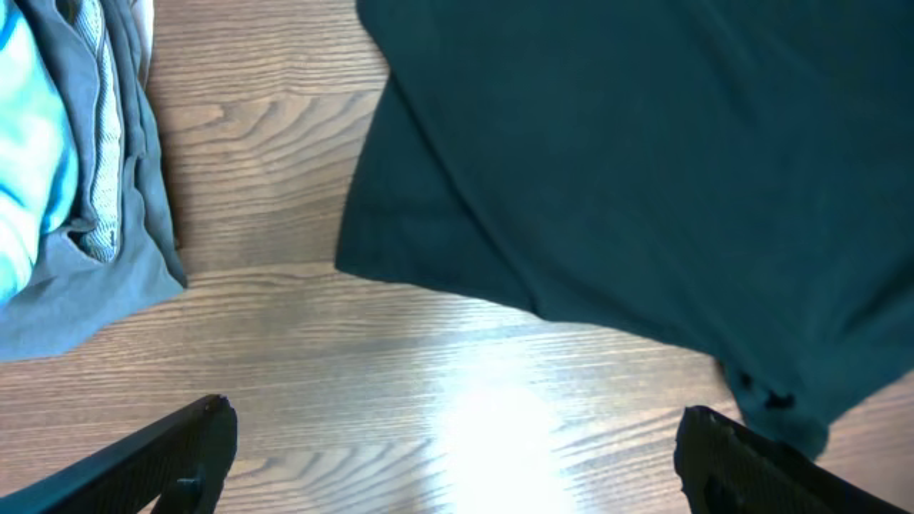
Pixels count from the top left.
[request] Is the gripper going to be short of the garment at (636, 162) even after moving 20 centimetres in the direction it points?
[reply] Yes.
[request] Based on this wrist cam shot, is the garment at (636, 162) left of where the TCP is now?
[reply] No.
